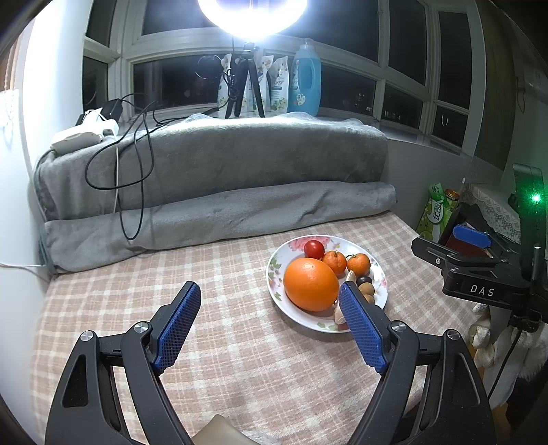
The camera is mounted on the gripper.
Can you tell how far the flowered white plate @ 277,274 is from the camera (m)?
0.290 m
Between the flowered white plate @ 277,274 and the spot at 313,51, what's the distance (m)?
0.736 m
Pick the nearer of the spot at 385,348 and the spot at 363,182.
The spot at 385,348
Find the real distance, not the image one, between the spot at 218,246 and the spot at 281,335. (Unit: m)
0.195 m
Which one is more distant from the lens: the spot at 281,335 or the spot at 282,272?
The spot at 282,272
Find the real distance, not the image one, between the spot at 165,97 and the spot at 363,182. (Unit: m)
1.006 m
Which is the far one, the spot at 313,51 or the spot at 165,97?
The spot at 165,97
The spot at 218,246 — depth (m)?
0.367 m
